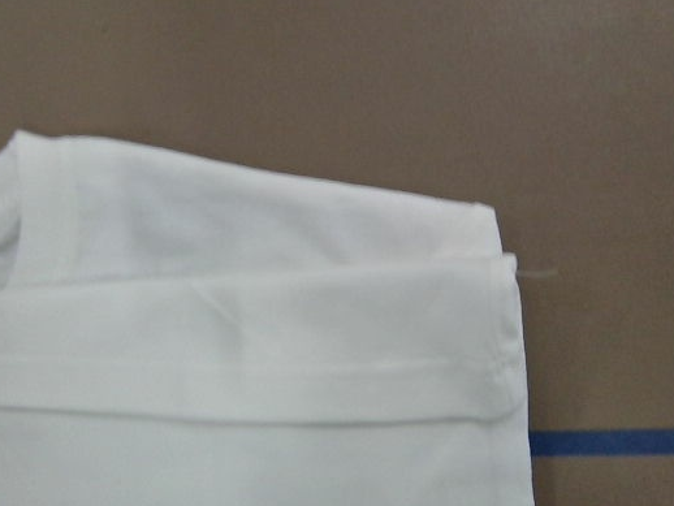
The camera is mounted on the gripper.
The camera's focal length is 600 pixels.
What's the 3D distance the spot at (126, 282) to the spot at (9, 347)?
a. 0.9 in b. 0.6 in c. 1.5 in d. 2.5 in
d

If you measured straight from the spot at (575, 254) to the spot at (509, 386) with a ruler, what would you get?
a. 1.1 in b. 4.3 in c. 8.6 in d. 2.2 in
d

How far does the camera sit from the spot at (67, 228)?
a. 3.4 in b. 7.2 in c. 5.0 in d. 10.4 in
d

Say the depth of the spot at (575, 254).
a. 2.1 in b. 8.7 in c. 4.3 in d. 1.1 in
b

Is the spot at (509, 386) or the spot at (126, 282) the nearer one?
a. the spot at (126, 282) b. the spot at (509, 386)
b

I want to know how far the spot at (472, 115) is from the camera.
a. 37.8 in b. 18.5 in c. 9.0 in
c

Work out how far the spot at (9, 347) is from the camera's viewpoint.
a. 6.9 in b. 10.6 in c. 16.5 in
b

